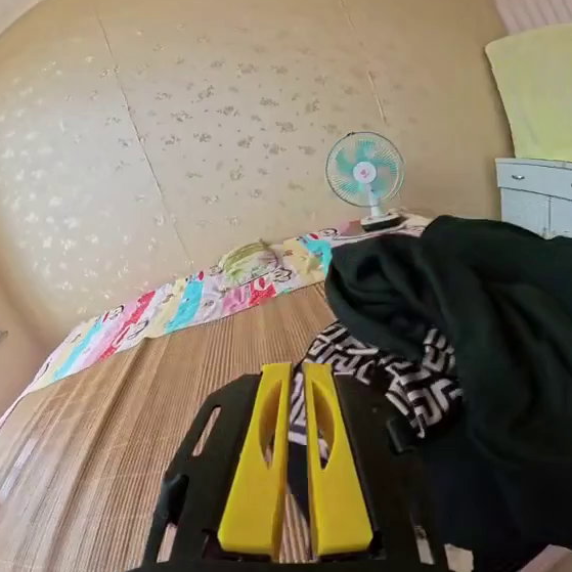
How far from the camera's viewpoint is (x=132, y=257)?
1599 mm

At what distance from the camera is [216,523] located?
0.161 ft

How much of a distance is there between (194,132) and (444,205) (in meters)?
1.526

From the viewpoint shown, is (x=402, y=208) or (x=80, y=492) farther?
(x=402, y=208)

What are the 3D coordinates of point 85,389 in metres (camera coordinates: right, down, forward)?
(-0.658, 0.287, 0.761)

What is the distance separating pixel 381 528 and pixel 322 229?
1.694 m

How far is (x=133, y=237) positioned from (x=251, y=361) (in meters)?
1.332

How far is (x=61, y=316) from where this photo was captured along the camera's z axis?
160.5 centimetres

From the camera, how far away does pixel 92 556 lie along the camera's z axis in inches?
9.40

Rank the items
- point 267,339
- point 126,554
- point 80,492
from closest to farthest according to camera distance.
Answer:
1. point 126,554
2. point 80,492
3. point 267,339

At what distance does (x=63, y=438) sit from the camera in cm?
54.6

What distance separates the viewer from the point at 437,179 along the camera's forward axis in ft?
5.496

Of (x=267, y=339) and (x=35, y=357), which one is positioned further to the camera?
(x=35, y=357)

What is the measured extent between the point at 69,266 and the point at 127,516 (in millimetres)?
1730

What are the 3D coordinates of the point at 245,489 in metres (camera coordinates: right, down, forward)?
(-0.011, 0.049, 0.058)

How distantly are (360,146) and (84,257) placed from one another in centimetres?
162.3

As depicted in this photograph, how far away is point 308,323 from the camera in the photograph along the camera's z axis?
712 mm

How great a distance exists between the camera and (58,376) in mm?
968

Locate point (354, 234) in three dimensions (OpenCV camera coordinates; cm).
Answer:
(33.7, -26.6, 144.7)

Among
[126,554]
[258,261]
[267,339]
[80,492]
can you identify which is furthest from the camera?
[258,261]

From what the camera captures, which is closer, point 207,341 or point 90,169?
point 207,341

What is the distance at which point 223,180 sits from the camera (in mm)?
1566

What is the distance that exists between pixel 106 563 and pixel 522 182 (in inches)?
97.14
